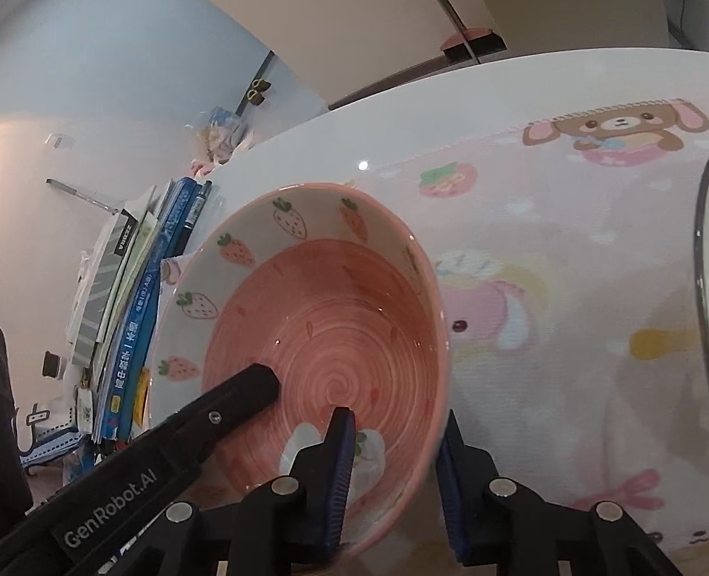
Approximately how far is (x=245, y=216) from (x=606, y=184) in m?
0.142

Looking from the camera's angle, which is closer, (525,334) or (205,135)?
(525,334)

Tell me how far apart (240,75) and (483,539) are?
343.0 centimetres

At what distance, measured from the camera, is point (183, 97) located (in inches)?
86.57

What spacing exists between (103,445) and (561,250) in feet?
1.369

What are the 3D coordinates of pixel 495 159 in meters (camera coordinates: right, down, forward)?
(0.064, -0.062, 0.152)

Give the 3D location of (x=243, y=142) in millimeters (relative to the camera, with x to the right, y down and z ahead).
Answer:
(-814, -1055, 2340)

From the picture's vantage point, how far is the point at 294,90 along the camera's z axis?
221.0cm

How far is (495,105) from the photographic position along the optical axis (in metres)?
0.164

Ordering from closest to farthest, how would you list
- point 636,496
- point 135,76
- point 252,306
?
point 636,496 < point 252,306 < point 135,76

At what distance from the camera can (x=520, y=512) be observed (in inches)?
2.24

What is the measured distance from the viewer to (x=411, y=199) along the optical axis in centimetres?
17.3

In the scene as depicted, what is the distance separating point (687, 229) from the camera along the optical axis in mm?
87

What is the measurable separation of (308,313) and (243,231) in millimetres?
43

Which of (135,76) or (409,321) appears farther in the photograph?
(135,76)

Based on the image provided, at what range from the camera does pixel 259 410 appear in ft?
0.437

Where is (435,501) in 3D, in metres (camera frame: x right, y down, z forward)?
(0.028, 0.076, 0.109)

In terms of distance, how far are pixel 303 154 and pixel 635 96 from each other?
224 mm

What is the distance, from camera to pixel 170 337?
0.449 ft

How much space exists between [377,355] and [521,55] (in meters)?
1.056

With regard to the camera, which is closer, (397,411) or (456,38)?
(397,411)

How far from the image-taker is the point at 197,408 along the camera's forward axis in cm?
11.3

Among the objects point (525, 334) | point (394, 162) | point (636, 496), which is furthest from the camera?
point (394, 162)
